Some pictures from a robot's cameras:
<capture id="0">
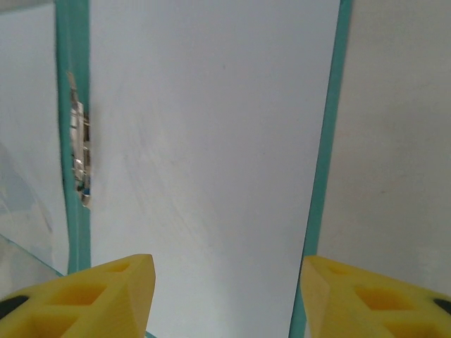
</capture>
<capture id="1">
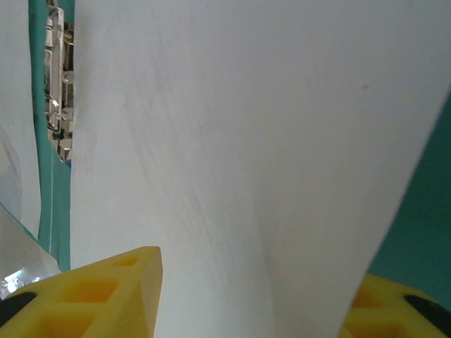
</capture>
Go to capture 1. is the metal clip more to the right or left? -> left
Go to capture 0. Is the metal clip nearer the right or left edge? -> left
